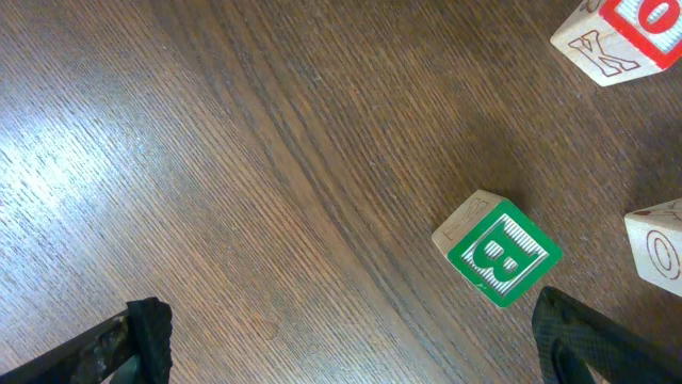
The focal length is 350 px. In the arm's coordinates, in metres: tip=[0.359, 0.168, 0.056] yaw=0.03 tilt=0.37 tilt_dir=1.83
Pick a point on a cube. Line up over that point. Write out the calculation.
Cube: at (652, 223)
Where the gripper would land: (351, 254)
Offset right in the picture ≈ 0.116 m
Offset up in the picture ≈ 0.021 m
Picture right, in the arm's axes = (cos(yaw), sin(yaw)) = (cos(0.03), sin(0.03)) = (1.000, 0.030)
Picture up, in the arm's axes = (-sin(yaw), cos(yaw)) = (-0.030, 1.000)
Move = offset right · picture right + offset up · picture up = 0.116 · (1.000, 0.030) + 0.021 · (-0.030, 1.000) = (0.115, 0.024) m
New position = tip + move = (0.359, 0.168) + (0.115, 0.024) = (0.474, 0.192) m
Distance to move = √(0.115² + 0.024²) = 0.117 m
Lined up already (within 0.02 m)? 0.117 ≥ 0.02, so no
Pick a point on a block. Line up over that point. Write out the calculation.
Block: at (619, 36)
Where the gripper would land: (351, 254)
Offset right in the picture ≈ 0.088 m
Offset up in the picture ≈ 0.083 m
Picture right, in the arm's axes = (cos(yaw), sin(yaw)) = (cos(0.03), sin(0.03)) = (1.000, 0.030)
Picture up, in the arm's axes = (-sin(yaw), cos(yaw)) = (-0.030, 1.000)
Move = offset right · picture right + offset up · picture up = 0.088 · (1.000, 0.030) + 0.083 · (-0.030, 1.000) = (0.086, 0.086) m
New position = tip + move = (0.359, 0.168) + (0.086, 0.086) = (0.445, 0.254) m
Distance to move = √(0.086² + 0.086²) = 0.122 m
Lined up already (within 0.02 m)? 0.122 ≥ 0.02, so no
